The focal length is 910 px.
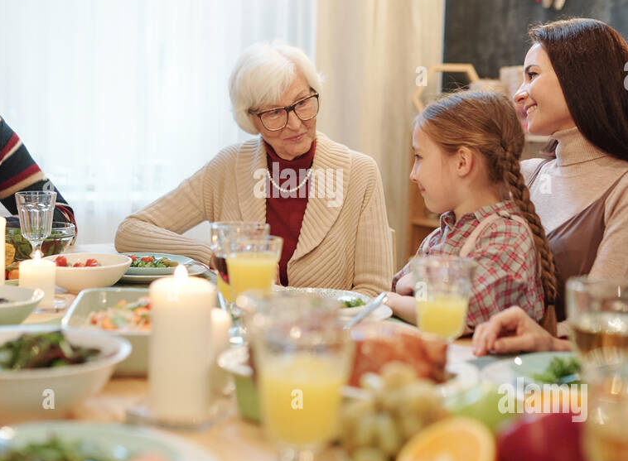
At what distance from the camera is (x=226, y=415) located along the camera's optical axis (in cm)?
127

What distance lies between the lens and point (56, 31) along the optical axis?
4506 mm

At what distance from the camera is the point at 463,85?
532 centimetres

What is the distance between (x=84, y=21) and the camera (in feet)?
15.0

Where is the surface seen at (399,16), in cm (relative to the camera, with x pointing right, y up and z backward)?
(51, 128, -539)

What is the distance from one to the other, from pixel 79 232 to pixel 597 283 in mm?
3774

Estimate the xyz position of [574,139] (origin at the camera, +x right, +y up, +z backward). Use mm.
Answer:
(781, 274, -2729)

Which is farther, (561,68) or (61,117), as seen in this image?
(61,117)

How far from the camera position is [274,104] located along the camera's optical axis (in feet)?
9.72

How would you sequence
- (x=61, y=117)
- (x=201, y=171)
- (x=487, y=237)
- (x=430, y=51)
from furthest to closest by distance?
(x=430, y=51) > (x=61, y=117) > (x=201, y=171) > (x=487, y=237)

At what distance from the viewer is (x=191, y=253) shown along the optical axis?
2.91m

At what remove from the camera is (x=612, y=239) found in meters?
2.50

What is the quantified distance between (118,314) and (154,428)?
0.38m

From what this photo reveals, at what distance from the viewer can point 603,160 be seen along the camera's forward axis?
2672mm

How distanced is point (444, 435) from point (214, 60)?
13.7 feet

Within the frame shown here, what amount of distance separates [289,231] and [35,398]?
6.44 ft

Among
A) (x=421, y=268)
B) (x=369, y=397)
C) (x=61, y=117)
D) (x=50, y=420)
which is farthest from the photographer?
(x=61, y=117)

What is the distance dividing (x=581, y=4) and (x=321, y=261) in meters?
2.59

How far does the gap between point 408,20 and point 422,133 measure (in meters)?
3.05

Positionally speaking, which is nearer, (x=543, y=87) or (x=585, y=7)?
(x=543, y=87)

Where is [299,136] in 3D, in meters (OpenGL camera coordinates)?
(-0.05, 0.31, -3.01)

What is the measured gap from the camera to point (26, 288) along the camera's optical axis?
1740mm

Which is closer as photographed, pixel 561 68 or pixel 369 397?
pixel 369 397
